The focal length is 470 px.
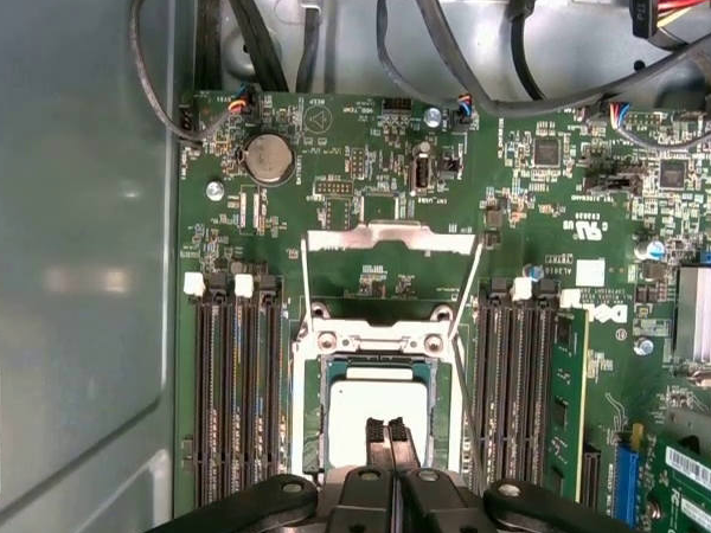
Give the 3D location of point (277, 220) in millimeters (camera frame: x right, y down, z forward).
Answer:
(-35, -20, 211)

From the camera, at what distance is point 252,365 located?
0.21 m

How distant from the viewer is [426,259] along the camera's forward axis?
21.2cm

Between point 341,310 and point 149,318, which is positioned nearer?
point 149,318

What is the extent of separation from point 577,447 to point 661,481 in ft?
0.14

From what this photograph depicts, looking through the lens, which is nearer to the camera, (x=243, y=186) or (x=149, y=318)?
(x=149, y=318)

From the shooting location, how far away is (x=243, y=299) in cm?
20.2

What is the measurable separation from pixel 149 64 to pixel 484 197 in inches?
5.83

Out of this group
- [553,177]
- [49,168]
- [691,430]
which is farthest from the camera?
[553,177]

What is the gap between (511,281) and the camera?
20.5cm

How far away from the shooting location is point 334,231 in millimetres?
205

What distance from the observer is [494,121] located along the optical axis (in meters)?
0.21

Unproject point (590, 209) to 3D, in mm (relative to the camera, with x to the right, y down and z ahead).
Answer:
(107, -26, 213)

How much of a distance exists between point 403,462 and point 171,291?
0.429 feet

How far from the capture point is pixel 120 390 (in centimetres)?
16.6

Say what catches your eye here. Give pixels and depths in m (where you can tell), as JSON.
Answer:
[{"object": "green motherboard", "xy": [364, 154], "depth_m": 0.211}, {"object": "cpu", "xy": [376, 418]}]

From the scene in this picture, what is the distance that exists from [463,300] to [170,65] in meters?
0.16

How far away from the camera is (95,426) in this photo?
0.490 ft
